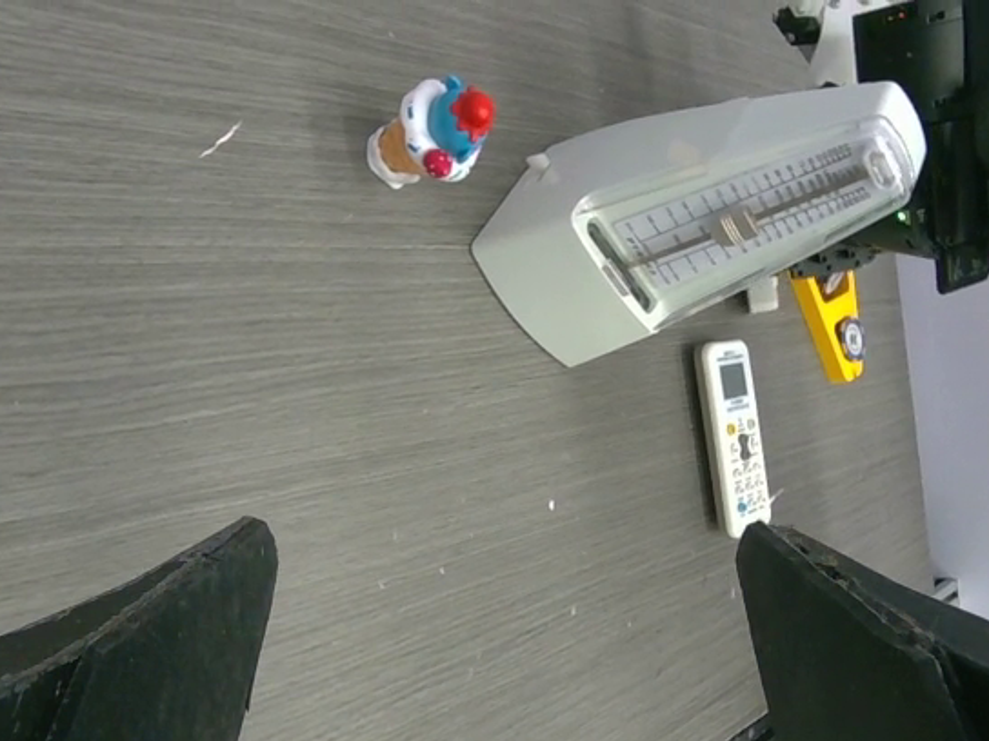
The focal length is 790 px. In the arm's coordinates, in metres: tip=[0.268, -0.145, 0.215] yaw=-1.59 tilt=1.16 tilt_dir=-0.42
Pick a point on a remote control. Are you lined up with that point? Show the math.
Remote control: pixel (726, 382)
Going straight down, the gripper lands at: (166, 538)
Offset right in the image ≈ 0.340 m
Offset up in the image ≈ 0.107 m
Image right, in the arm's axes = (cos(yaw), sin(yaw)) = (cos(-1.59), sin(-1.59)) = (-0.019, -1.000)
Image up, in the arm's axes = (-sin(yaw), cos(yaw)) = (1.000, -0.019)
Move = offset right · image right + offset up · image up = 0.340 · (-0.019, -1.000) + 0.107 · (1.000, -0.019) = (0.101, -0.342) m
Target = tip + move = (0.268, -0.145) + (0.101, -0.342) = (0.369, -0.487) m
Length of the move = √(0.101² + (-0.342)²) = 0.357 m
Lined up (within 0.02 m)? 0.357 ≥ 0.02, so no
